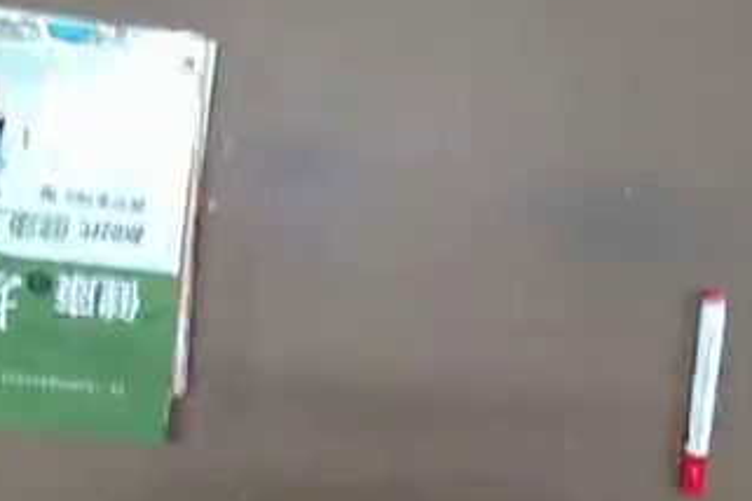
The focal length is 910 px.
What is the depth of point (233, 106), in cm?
59.8
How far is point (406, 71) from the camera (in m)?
0.595
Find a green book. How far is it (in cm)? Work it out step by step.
Location: (57, 125)
Edges: (32, 427), (71, 19)
Size in pixels = sqrt((71 - 32)**2 + (427 - 19)**2) = 410 px
Actual size ~ 26.4 cm
Distance = focal length * actual size / size in pixels = 910 * 26.4 / 410 = 58.6 cm
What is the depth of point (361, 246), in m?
0.612
